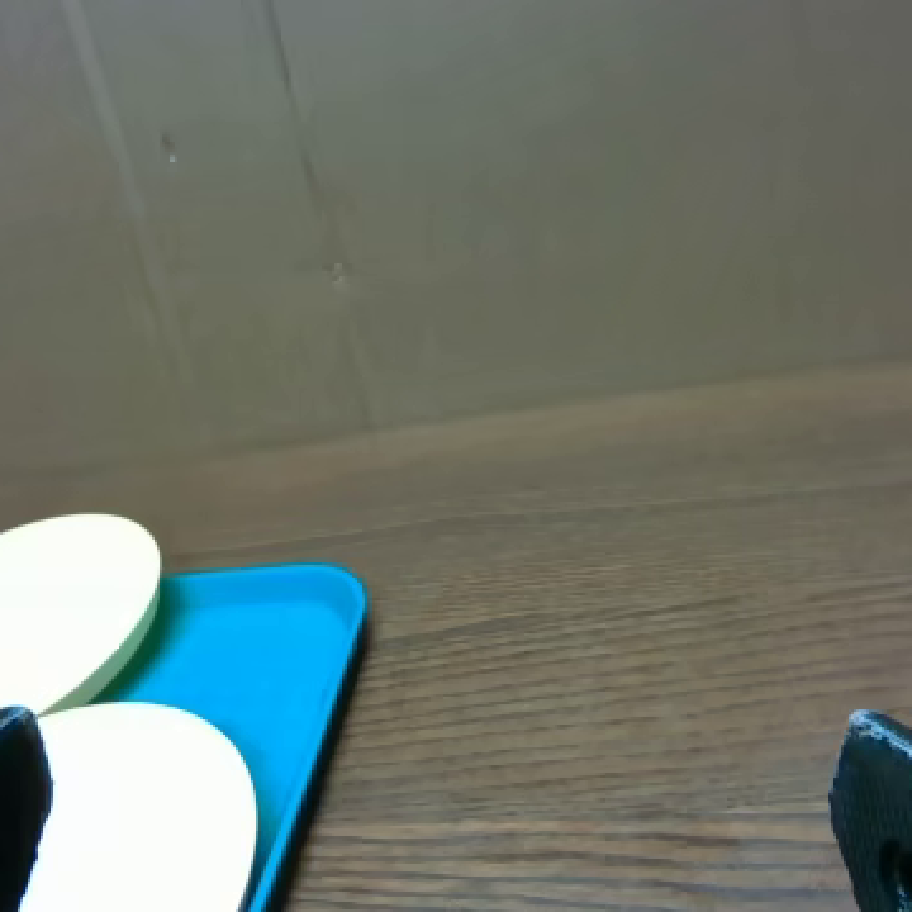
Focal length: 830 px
Is the tray at column 254, row 642 positioned to the left or right of the gripper in this frame? Answer: Left
In order to align with the white plate at column 13, row 629, should the arm translate left or right? Answer: Left
Depth to the white plate at column 13, row 629, please. Answer: 46.8 cm
How far forward must the end effector still travel before its fingertips draw even with the tray at column 254, row 642? Answer: 27.2 cm
